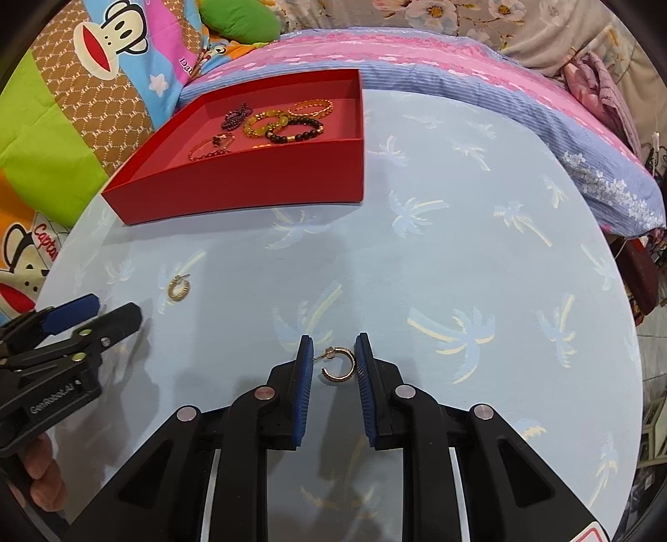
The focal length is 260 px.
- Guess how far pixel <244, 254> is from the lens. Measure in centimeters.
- 16.4 cm
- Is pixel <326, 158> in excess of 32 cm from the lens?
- No
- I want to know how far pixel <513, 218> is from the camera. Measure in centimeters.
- 16.3 cm
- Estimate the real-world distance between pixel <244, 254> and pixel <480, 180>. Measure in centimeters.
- 20.0 cm
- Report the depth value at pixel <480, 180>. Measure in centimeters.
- 18.6 cm
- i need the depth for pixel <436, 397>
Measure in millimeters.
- 110 mm
